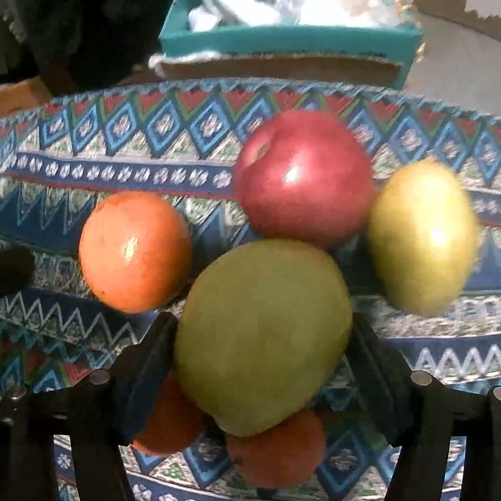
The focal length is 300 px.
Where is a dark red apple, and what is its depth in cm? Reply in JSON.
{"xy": [301, 175], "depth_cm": 12.2}
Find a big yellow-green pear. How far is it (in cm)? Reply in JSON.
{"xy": [266, 319], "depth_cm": 9.0}
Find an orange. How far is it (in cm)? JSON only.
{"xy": [135, 246], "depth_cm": 13.0}
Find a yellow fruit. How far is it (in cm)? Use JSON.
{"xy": [424, 228], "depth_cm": 12.0}
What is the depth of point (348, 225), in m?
0.132
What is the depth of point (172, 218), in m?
0.143
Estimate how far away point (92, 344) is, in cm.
15.7
